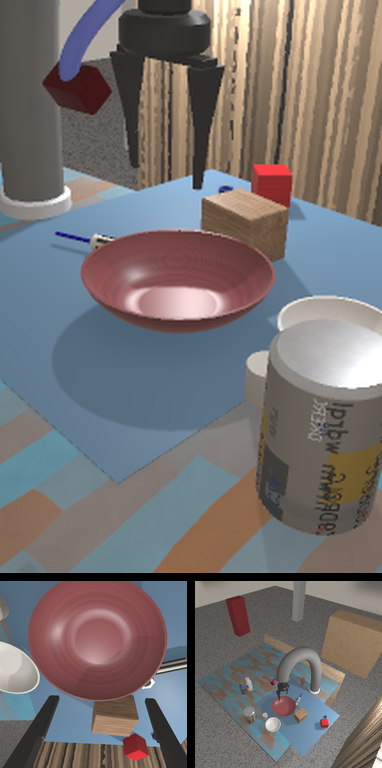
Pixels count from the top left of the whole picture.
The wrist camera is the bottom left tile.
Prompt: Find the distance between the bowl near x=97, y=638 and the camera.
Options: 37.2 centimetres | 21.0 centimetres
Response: 21.0 centimetres

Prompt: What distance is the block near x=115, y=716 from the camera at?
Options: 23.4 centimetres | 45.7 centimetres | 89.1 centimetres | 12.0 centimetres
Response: 23.4 centimetres

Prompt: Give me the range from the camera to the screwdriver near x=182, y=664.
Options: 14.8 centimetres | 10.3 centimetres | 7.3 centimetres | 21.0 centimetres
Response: 21.0 centimetres

